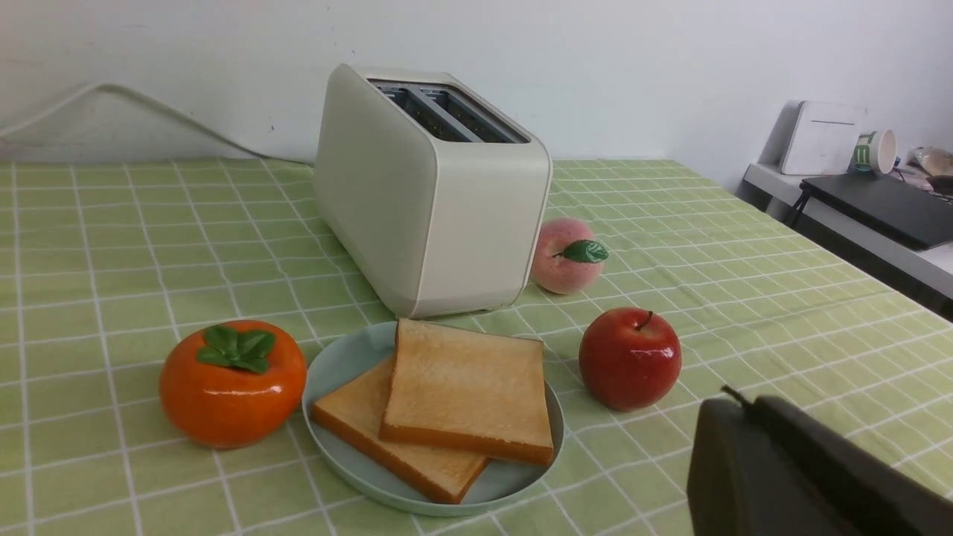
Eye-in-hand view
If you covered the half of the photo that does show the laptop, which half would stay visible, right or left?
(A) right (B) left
B
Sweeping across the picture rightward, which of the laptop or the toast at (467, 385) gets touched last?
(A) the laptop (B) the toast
A
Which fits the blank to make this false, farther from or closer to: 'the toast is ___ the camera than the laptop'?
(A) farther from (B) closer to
A
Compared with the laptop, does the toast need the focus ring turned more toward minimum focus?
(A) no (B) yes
B
